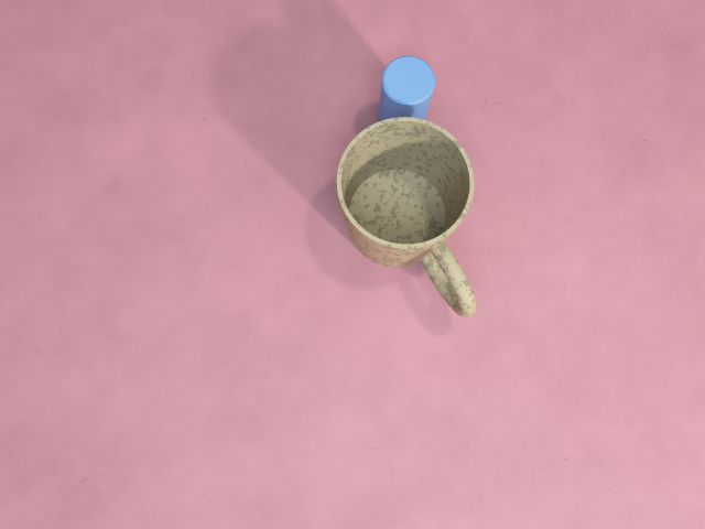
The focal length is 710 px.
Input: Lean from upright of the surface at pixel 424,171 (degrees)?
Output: ~5°
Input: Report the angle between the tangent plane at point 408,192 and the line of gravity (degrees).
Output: ~90°
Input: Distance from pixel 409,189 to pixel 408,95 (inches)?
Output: ~2.7 inches
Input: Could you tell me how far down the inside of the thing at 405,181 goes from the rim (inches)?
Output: ~2.7 inches
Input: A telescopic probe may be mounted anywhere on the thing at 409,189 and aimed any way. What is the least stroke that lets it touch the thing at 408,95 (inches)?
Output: ~0.6 inches
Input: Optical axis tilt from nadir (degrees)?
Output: ~12°
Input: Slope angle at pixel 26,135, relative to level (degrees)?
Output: ~0°
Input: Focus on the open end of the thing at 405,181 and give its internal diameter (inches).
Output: ~2.7 inches
